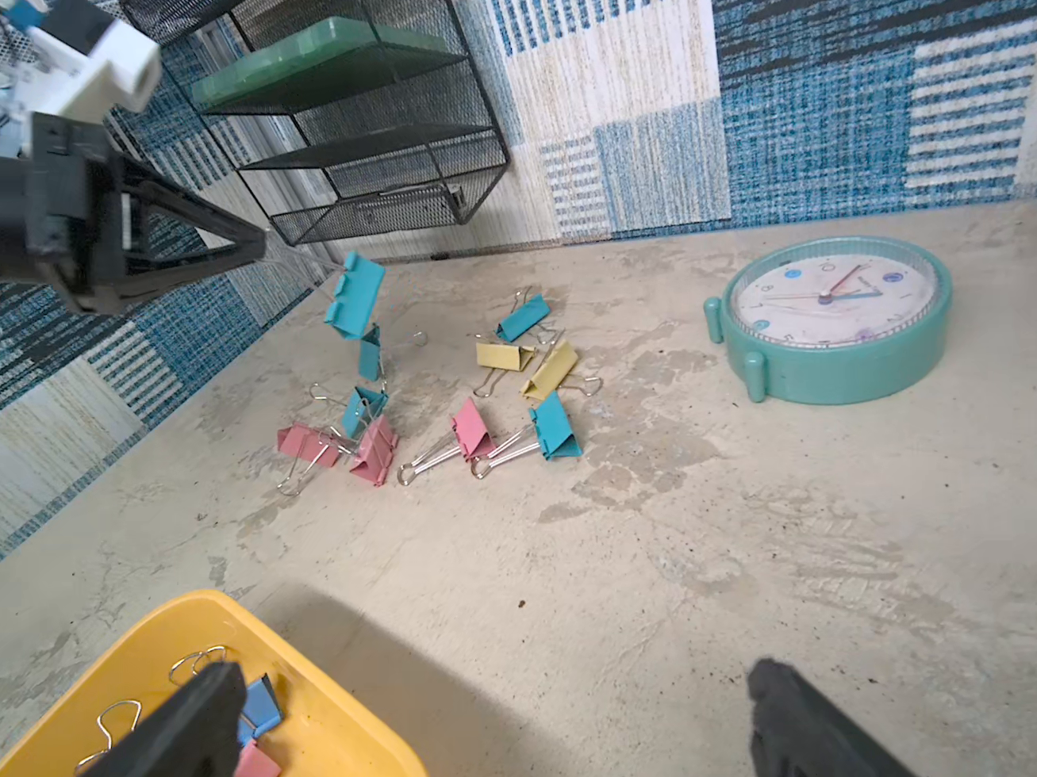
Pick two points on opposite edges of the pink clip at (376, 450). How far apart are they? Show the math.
True size ≈ 4.7 cm
Edges: (366, 479), (387, 422)
Apparent size = √((387 - 366)² + (479 - 422)²) = 61 px
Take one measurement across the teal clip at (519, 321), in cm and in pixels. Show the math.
True size ≈ 5.6 cm
Edges: (499, 337), (545, 302)
Apparent size = √((545 - 499)² + (337 - 302)²) = 58 px
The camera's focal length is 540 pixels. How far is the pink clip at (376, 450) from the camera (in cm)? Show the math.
Depth = focal length · true size / apparent size = 540 · 4.7 / 61 = 41.6 cm
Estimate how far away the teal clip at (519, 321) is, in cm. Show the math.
Depth = focal length · true size / apparent size = 540 · 5.6 / 58 = 52.1 cm
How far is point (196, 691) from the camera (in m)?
0.08
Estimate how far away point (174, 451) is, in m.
0.61
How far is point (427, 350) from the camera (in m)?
0.57
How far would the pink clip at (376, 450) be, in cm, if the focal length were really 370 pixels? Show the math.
Depth = focal length · true size / apparent size = 370 · 4.7 / 61 = 28.5 cm
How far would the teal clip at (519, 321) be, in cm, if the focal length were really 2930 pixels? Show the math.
Depth = focal length · true size / apparent size = 2930 · 5.6 / 58 = 282.9 cm
